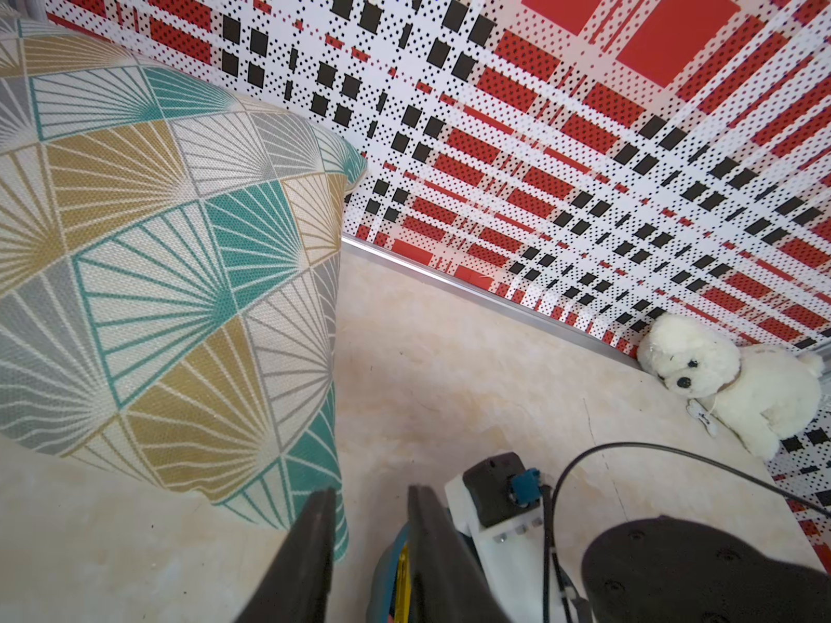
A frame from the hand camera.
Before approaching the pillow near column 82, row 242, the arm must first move 5.6 inches left and 1.4 inches up.
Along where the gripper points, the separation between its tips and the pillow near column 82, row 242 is 4.2 inches.
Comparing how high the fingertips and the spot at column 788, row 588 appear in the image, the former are higher.
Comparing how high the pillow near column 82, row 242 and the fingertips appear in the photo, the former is higher.
